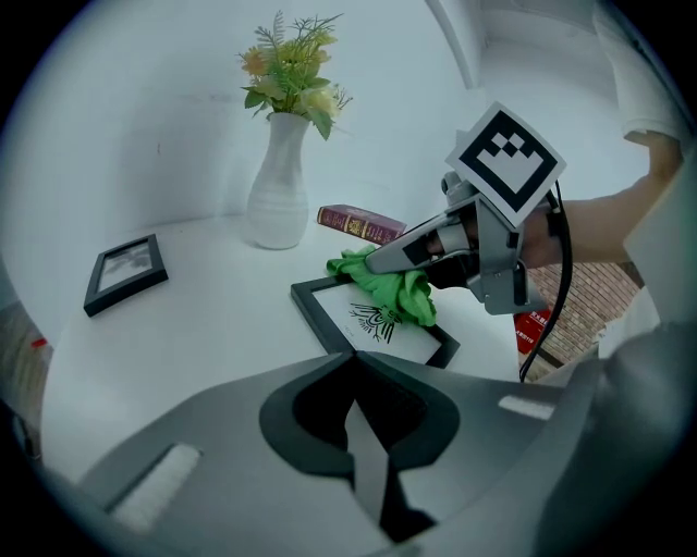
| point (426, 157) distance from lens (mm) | 868 |
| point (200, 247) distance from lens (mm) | 206 |
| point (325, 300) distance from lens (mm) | 166 |
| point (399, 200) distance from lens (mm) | 881 |
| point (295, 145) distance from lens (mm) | 188 |
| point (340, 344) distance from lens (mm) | 136 |
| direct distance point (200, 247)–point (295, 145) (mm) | 212 |
